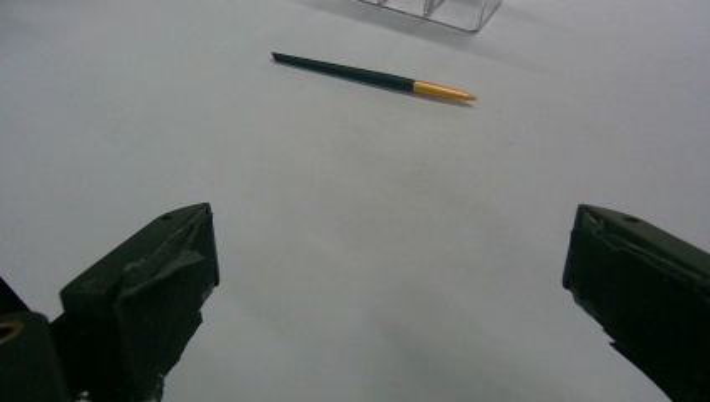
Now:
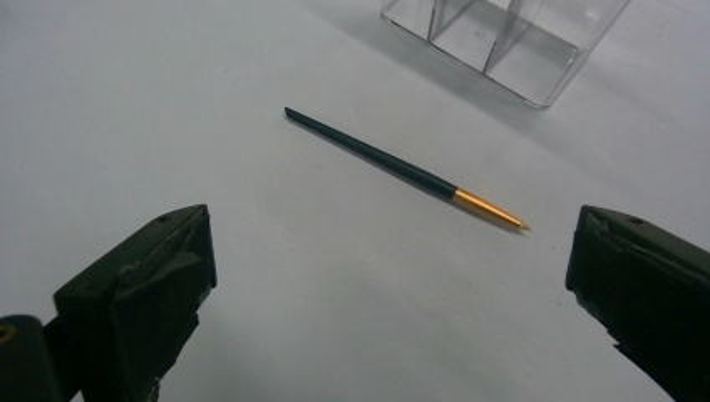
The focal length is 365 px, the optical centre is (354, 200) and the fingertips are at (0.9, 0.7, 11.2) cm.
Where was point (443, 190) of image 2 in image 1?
[404, 85]
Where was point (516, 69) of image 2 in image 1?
[449, 13]
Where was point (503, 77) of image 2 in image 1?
[440, 18]
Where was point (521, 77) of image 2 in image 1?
[454, 17]
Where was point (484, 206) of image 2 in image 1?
[438, 89]
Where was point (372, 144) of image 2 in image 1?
[342, 64]
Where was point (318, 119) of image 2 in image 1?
[299, 56]
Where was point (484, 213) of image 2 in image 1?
[439, 95]
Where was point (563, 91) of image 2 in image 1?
[487, 21]
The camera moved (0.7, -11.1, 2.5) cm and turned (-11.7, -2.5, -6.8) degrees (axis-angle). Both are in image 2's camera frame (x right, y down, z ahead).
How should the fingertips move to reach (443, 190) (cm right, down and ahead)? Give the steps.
Match in image 1: (404, 85)
Lens distortion: small
Without the rotation = (404, 85) rotated by (11.7, 2.5, 6.8) degrees = (445, 4)
Shift in y = 4 − 190 = -186 px
Pixels from centre = 4 − 200 = -196 px
Depth = (focal length × move down − pixels from centre × move ahead) ÷ shift = (365 × (-11.1) − (-196) × 2.5) ÷ (-186) = (-4051.5 − (-490)) ÷ (-186) = -3561.5 ÷ (-186) = 19.1 cm
Right of the camera = (x − centre x) × depth ÷ focal length = (443 − 354) × 19.1 ÷ 365 = 4.7 cm
Down from the camera = (y − centre y) × depth ÷ focal length = (190 − 200) × 19.1 ÷ 365 = -0.5 cm
From the fingertips = (right, down, depth) − fingertips = (4.7, -0.5, 19.1) − (0.9, 0.7, 11.2) = (3.8, -1.2, 7.9) cm
Is that point where the fingertips would close? no
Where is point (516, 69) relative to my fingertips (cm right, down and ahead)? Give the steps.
Match in image 1: (449, 13)
Lens distortion: small
Without the rotation = (449, 13) rotated by (11.7, 2.5, 6.8) degrees = (511, -81)
Shift in y = -81 − 69 = -150 px
Pixels from centre = -81 − 200 = -281 px
Depth = (focal length × move down − pixels from centre × move ahead) ÷ shift = (365 × (-11.1) − (-281) × 2.5) ÷ (-150) = (-4051.5 − (-702.5)) ÷ (-150) = -3349 ÷ (-150) = 22.3 cm
Right of the camera = (x − centre x) × depth ÷ focal length = (516 − 354) × 22.3 ÷ 365 = 9.9 cm
Down from the camera = (y − centre y) × depth ÷ focal length = (69 − 200) × 22.3 ÷ 365 = -8.0 cm
From the fingertips = (right, down, depth) − fingertips = (9.9, -8.0, 22.3) − (0.9, 0.7, 11.2) = (9.0, -8.7, 11.1) cm
Is that point where the fingertips would close? no
